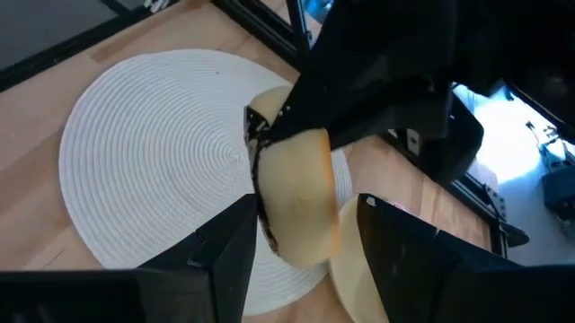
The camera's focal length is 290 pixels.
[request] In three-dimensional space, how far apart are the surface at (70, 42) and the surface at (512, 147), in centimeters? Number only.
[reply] 371.7
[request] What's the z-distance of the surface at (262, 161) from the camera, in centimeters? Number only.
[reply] 11.3
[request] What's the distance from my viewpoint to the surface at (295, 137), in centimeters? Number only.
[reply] 11.4
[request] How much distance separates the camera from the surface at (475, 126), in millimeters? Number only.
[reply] 163
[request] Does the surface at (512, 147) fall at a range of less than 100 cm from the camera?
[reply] no
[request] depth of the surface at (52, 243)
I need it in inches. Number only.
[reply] 9.9
